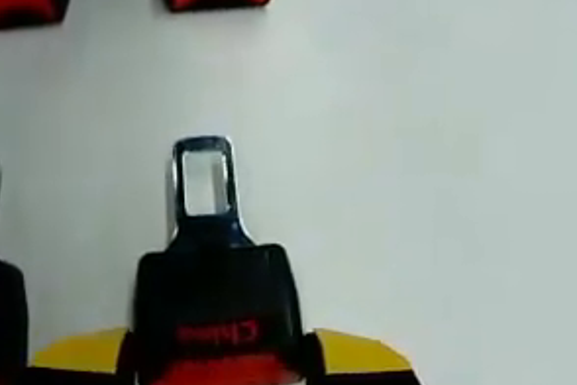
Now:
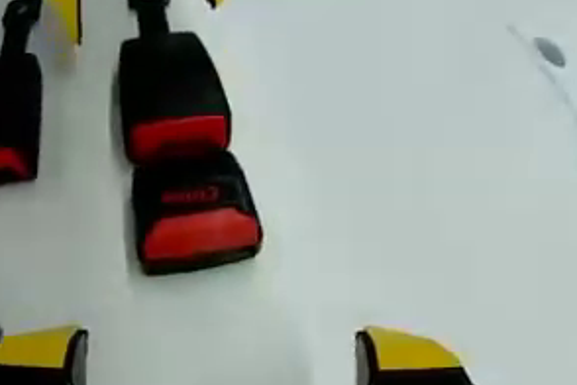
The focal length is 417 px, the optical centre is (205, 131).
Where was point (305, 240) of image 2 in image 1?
[336, 108]
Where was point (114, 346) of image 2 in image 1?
[119, 192]
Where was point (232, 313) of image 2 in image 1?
[250, 170]
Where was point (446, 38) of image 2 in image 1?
out of view
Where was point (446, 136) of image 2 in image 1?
[492, 43]
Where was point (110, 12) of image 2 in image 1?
out of view
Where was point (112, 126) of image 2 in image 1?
out of view
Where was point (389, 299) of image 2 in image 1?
[420, 187]
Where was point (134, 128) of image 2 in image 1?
out of view
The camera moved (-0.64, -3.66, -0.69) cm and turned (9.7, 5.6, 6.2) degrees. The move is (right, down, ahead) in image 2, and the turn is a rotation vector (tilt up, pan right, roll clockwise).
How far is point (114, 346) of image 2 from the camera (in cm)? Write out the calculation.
Same point in image 1: (119, 192)
Lens distortion: too large to triangulate
Depth ~ 15.7 cm
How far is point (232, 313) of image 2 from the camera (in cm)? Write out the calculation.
Same point in image 1: (250, 170)
Lens distortion: too large to triangulate
Depth ~ 16.8 cm
